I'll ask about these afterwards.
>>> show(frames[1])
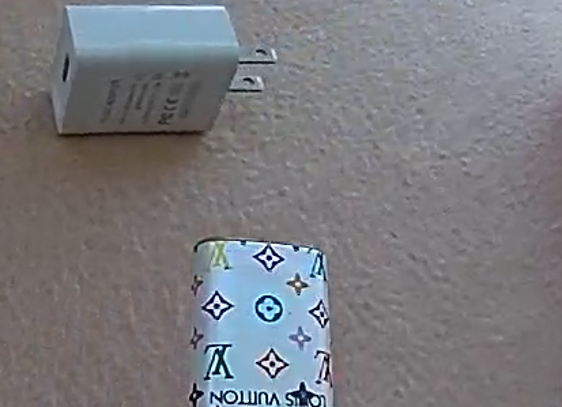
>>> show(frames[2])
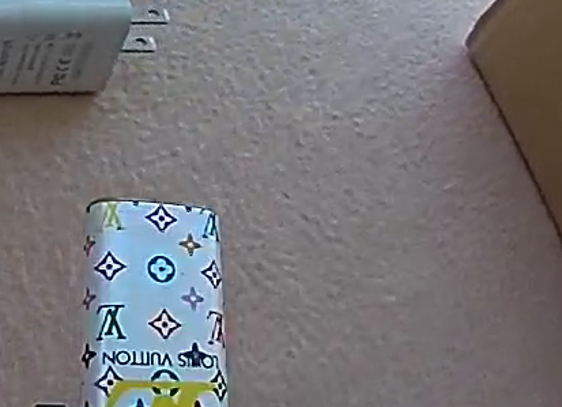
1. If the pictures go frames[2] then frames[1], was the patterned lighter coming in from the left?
Yes
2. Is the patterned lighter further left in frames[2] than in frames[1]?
Yes
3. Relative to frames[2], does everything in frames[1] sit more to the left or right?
Right
